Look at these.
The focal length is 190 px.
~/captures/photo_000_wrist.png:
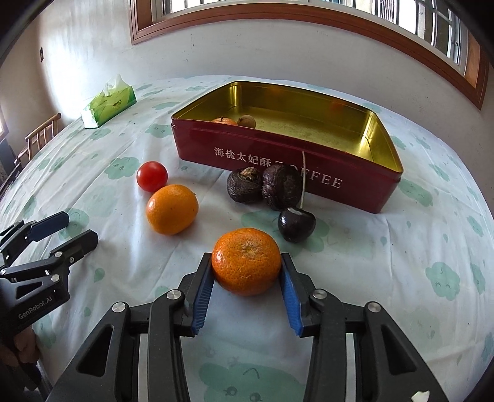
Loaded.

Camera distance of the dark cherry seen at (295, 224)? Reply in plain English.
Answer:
Looks like 12.7 cm.
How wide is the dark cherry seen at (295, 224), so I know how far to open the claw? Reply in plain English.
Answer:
The dark cherry seen at (295, 224): about 2.7 cm.
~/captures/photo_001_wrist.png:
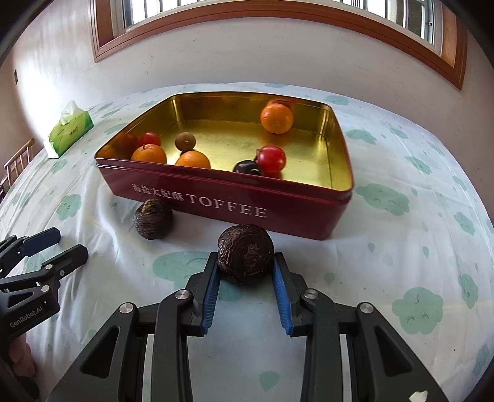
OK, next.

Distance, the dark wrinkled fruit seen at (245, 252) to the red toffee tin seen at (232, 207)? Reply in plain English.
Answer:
Around 4.0 cm, point to point.
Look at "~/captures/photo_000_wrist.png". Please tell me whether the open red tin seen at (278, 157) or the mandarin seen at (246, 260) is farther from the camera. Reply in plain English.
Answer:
The open red tin is further.
